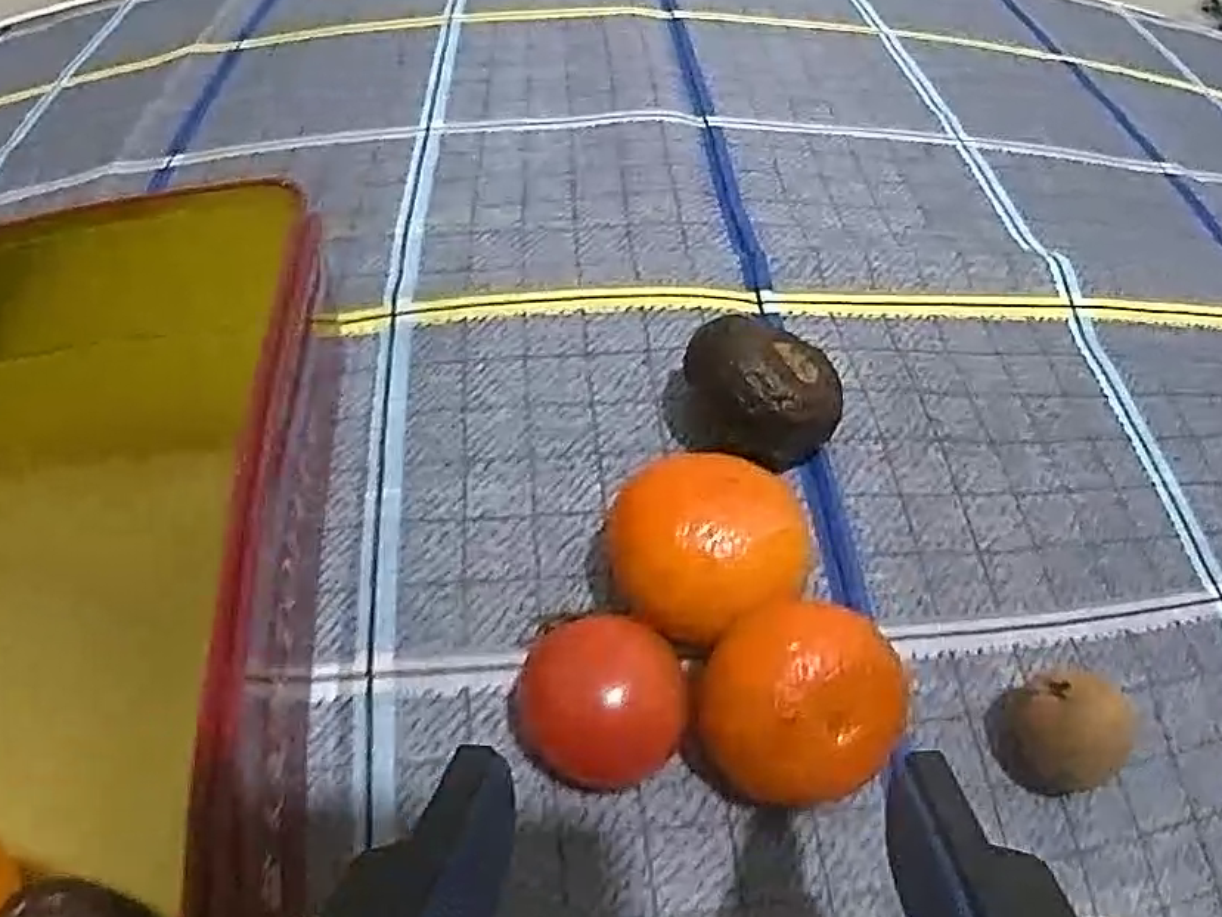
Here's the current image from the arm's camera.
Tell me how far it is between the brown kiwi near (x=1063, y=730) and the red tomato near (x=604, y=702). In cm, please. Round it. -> Approx. 9 cm.
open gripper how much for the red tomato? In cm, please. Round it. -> Approx. 3 cm.
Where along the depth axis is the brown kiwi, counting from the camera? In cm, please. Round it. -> Approx. 16 cm.
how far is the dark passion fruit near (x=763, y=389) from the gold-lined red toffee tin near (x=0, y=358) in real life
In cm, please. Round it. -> Approx. 23 cm.
